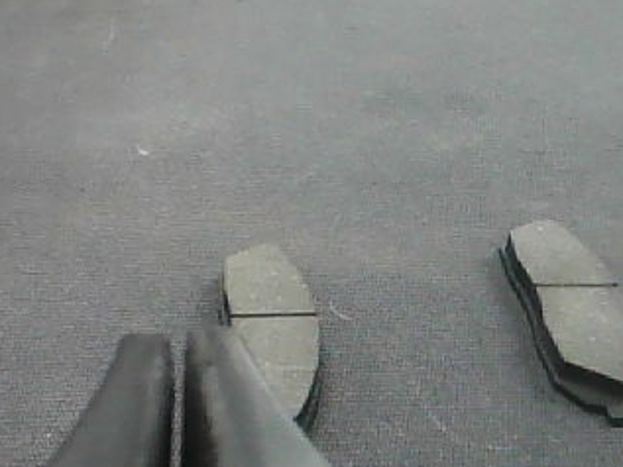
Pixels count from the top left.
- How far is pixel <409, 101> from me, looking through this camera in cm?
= 56.9
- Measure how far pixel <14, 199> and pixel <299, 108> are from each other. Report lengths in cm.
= 17.7
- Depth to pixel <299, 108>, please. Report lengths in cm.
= 55.1
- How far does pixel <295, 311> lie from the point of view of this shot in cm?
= 37.1
